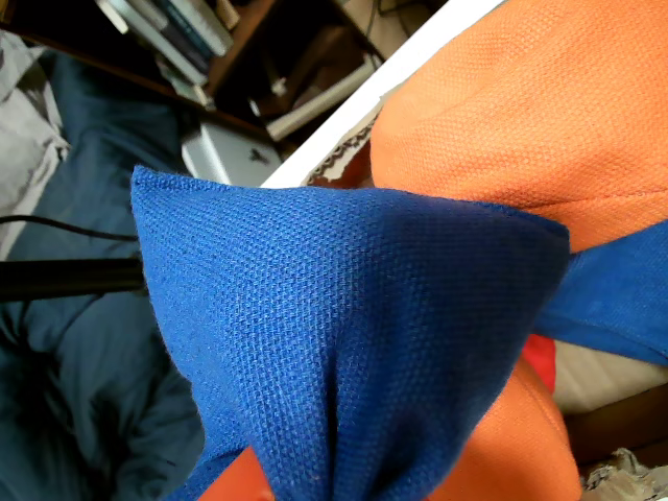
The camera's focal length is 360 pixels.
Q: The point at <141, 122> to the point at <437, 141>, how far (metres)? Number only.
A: 0.674
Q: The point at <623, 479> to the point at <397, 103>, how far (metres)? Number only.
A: 0.126
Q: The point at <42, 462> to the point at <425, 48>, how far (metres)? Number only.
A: 0.612
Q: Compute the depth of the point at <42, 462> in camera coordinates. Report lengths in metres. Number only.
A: 0.446
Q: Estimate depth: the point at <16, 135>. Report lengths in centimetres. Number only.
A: 64.3
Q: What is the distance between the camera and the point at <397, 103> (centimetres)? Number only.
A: 9.8
